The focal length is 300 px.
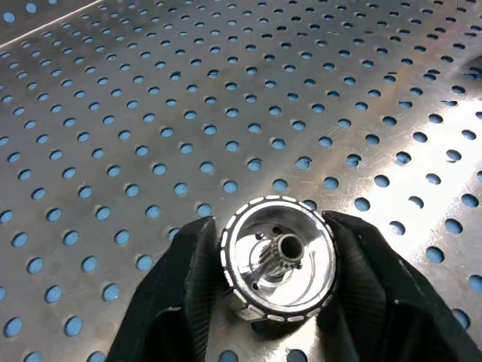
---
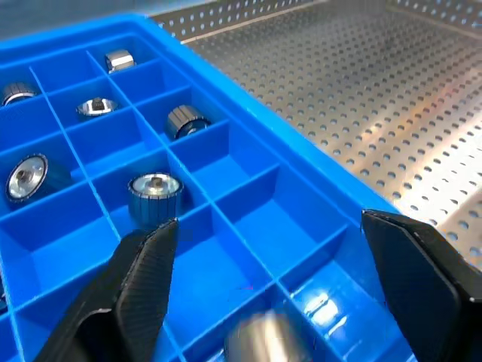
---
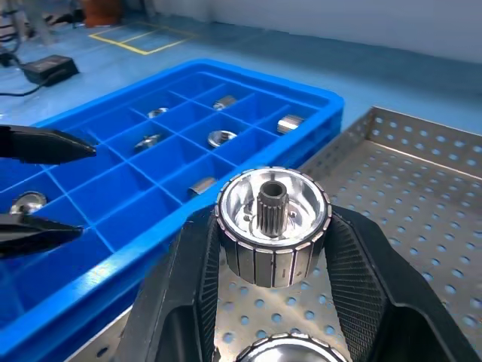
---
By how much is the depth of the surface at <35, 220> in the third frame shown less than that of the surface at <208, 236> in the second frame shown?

0.042 m

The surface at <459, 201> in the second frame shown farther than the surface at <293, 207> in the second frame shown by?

0.031 m

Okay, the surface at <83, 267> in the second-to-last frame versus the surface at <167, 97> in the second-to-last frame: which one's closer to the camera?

the surface at <83, 267> in the second-to-last frame

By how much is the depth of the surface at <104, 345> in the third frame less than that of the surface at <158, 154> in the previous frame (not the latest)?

0.040 m

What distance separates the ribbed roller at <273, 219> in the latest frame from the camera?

0.085 m

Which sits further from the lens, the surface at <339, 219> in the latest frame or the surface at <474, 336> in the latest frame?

the surface at <474, 336> in the latest frame

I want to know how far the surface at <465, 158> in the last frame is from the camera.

0.269 m

